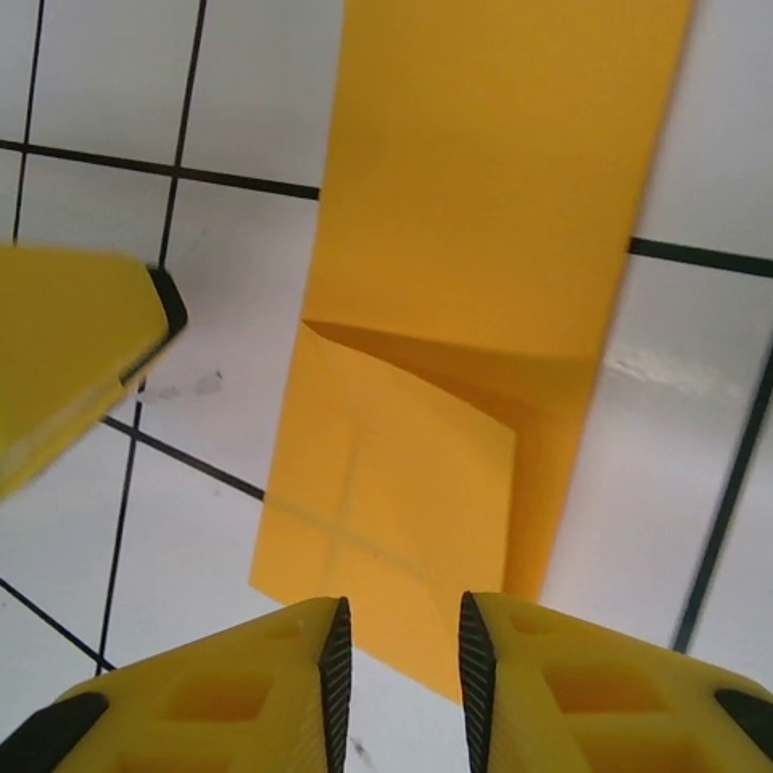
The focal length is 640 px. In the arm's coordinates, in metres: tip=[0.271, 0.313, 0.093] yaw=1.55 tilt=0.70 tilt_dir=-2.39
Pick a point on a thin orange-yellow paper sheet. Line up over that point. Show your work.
Thin orange-yellow paper sheet: at (495, 121)
Where the gripper would land: (567, 529)
Gap right in the image ≈ -0.014 m
Gap up in the image ≈ 0.107 m
Image right, in the arm's axes = (cos(yaw), sin(yaw)) = (cos(1.55), sin(1.55)) = (0.021, 1.000)
Image up, in the arm's axes = (-sin(yaw), cos(yaw)) = (-1.000, 0.021)
Move = gap right * image right + gap up * image up = -0.014 * (0.021, 1.000) + 0.107 * (-1.000, 0.021) = (-0.107, -0.012) m
Goal = tip + move = (0.271, 0.313) + (-0.107, -0.012) = (0.164, 0.301) m
Length of the move = sqrt((-0.107)^2 + (-0.012)^2) = 0.108 m
Lined up already (within 0.02 m)? 0.108 >= 0.02, so no
